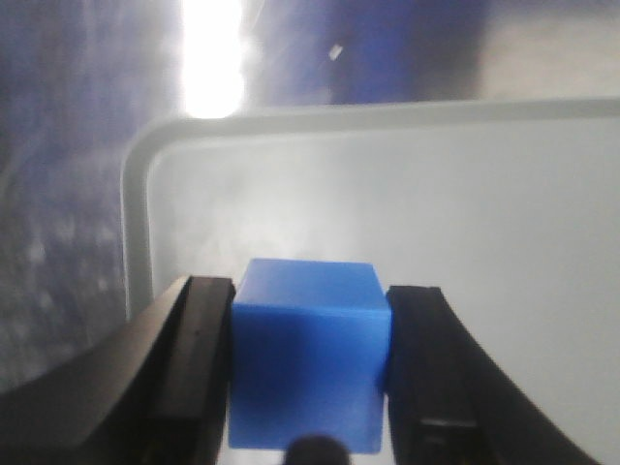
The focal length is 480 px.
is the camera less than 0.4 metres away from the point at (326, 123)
yep

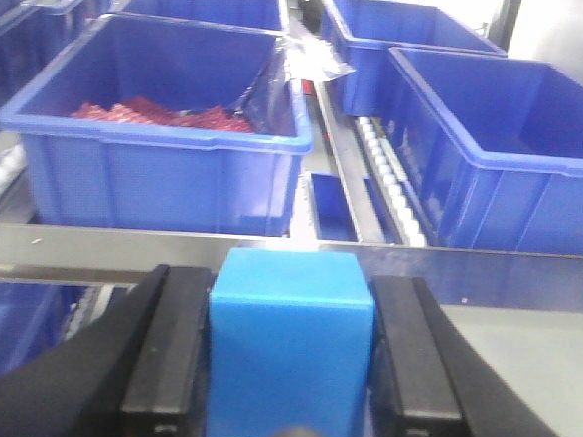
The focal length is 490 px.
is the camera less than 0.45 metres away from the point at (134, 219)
nope

